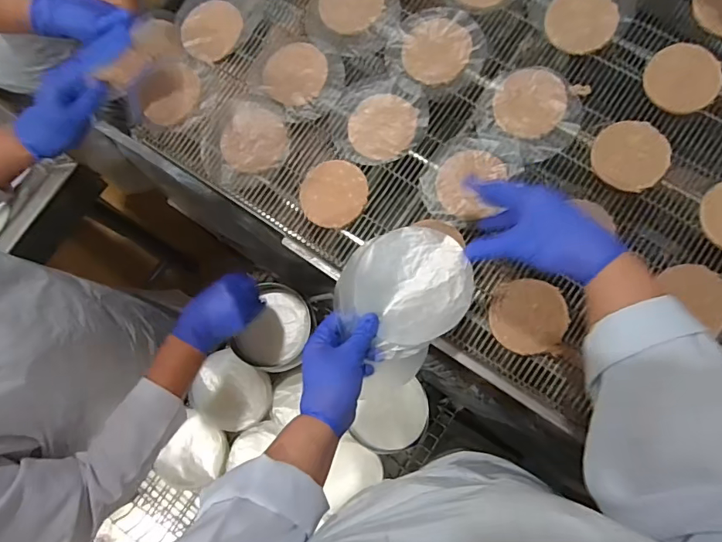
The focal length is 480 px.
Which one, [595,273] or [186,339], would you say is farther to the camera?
[186,339]

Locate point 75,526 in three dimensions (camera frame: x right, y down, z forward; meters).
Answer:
(-0.326, 0.291, 0.521)

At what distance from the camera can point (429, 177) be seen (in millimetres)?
605

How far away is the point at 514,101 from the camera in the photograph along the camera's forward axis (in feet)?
2.03

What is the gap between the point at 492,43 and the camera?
0.64m

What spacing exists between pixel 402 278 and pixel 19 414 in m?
0.44

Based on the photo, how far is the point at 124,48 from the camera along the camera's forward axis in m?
0.58

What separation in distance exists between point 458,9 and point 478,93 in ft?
0.37

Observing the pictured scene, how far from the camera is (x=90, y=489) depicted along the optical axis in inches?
21.43

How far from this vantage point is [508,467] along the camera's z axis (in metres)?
0.68

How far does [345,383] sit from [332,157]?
0.30 m

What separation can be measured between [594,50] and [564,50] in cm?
3.4

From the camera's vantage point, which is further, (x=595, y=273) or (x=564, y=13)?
(x=564, y=13)

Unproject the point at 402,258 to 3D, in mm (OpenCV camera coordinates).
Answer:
(43, -12, 508)

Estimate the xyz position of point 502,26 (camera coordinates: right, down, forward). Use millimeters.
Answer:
(179, -307, 638)

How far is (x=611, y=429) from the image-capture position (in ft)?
1.24

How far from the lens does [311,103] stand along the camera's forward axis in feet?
2.10

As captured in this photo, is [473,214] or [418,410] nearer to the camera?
[473,214]

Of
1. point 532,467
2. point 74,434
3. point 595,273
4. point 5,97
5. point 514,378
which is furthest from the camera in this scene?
point 5,97

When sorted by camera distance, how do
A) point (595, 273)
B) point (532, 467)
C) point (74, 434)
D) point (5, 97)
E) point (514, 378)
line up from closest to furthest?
point (595, 273), point (514, 378), point (74, 434), point (532, 467), point (5, 97)

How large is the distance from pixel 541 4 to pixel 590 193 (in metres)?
0.26

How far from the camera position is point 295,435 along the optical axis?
1.395ft

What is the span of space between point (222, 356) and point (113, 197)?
43.13 inches
